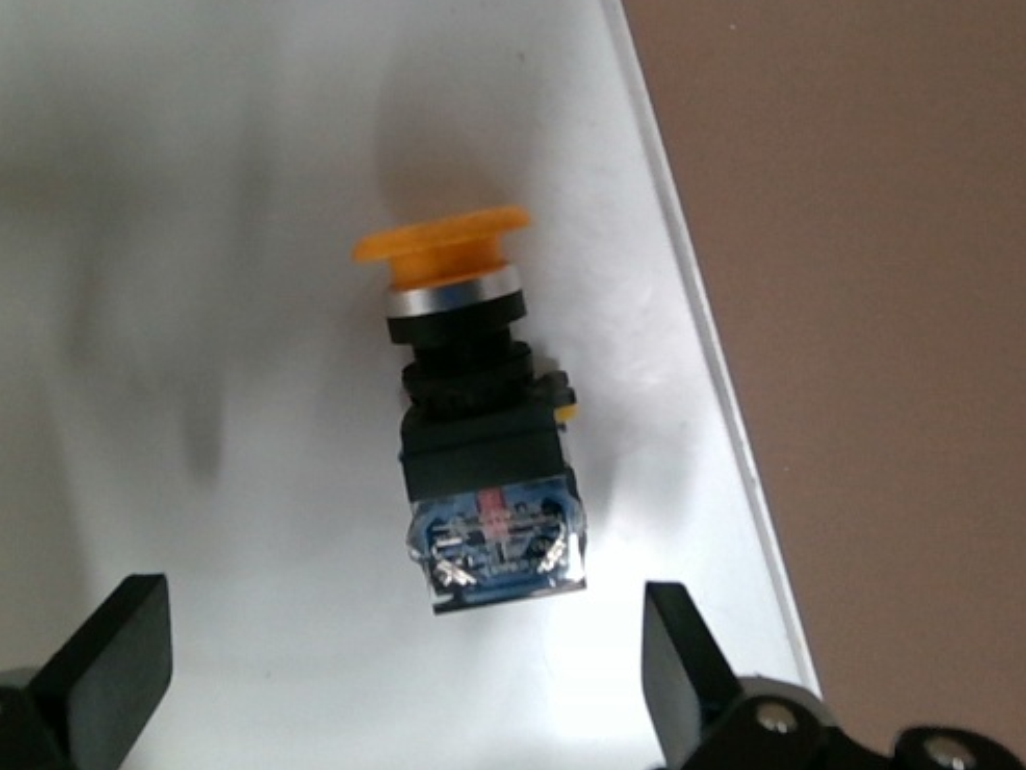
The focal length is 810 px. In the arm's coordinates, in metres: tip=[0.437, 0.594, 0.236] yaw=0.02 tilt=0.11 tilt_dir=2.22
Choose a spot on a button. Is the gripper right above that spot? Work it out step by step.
Button: pixel (467, 429)
Going straight down, the gripper lands at: (417, 589)
Gap right in the image ≈ 0.011 m
Gap up in the image ≈ 0.035 m
Image right, in the arm's axes = (cos(yaw), sin(yaw)) = (cos(0.02), sin(0.02)) = (1.000, 0.020)
Image up, in the arm's axes = (-sin(yaw), cos(yaw)) = (-0.020, 1.000)
Move = gap right · image right + gap up · image up = 0.011 · (1.000, 0.020) + 0.035 · (-0.020, 1.000) = (0.010, 0.035) m
New position = tip + move = (0.437, 0.594) + (0.010, 0.035) = (0.447, 0.629) m
Distance to move = √(0.010² + 0.035²) = 0.036 m
Lined up (within 0.02 m)? 0.036 ≥ 0.02, so no
